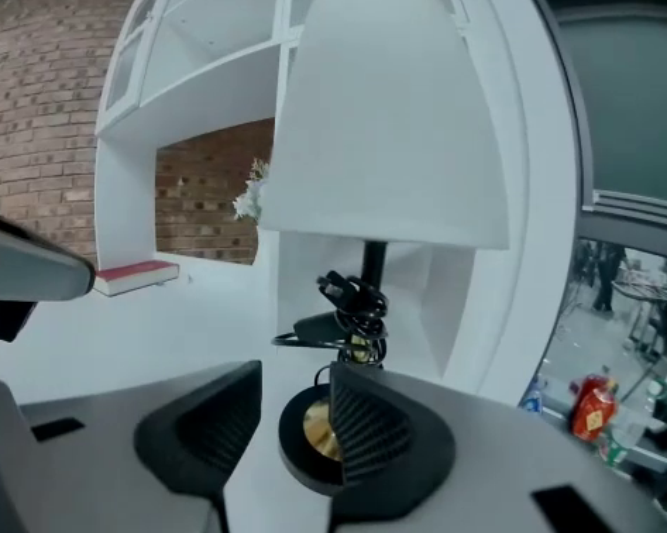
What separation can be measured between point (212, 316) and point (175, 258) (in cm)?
40.7

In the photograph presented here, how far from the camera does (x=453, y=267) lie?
31.4cm

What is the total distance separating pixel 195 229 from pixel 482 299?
3.385ft

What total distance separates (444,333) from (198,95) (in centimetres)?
66.3

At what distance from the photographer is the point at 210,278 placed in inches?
23.76

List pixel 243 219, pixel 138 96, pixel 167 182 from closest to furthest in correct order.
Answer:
pixel 138 96 → pixel 167 182 → pixel 243 219

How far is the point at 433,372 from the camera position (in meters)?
0.297

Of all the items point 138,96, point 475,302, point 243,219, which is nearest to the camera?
point 475,302

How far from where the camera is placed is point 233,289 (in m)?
0.576

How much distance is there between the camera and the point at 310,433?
17.4 cm

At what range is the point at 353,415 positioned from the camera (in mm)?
84

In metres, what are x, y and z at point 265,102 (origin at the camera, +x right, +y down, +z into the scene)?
(-0.147, -0.389, 0.409)

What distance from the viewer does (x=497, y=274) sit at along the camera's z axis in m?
0.237

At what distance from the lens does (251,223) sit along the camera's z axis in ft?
3.325

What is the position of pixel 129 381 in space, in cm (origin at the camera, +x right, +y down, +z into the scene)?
(-27.5, 16.5, 19.4)

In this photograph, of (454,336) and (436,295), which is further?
(436,295)

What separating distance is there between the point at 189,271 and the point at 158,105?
514 mm

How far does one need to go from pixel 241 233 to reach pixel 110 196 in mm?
603

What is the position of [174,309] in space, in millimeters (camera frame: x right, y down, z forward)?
(-367, 104, 409)

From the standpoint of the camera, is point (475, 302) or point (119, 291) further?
point (119, 291)

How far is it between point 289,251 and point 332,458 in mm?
268

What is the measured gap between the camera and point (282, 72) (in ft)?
0.782

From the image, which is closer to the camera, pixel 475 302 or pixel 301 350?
pixel 475 302
